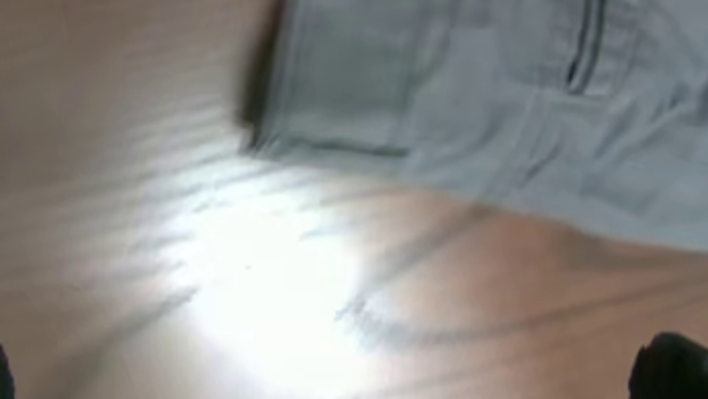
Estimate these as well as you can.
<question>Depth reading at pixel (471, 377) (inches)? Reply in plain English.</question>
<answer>Pixel (471, 377) is at a depth of 10.8 inches.</answer>
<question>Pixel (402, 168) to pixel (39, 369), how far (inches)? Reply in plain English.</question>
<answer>As the crow flies, pixel (402, 168) to pixel (39, 369) is 5.3 inches.</answer>
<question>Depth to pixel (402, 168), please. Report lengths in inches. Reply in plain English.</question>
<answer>Measured from the camera, pixel (402, 168) is 8.8 inches away.</answer>
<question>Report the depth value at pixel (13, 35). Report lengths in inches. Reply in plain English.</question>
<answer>Looking through the camera, pixel (13, 35) is about 6.6 inches away.</answer>
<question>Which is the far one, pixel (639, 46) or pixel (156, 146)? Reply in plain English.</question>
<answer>Measured from the camera, the farther of pixel (639, 46) and pixel (156, 146) is pixel (639, 46).</answer>
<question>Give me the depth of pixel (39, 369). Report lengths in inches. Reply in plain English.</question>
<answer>The distance between the lens and pixel (39, 369) is 8.4 inches.</answer>
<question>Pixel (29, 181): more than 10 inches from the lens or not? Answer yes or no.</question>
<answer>no</answer>
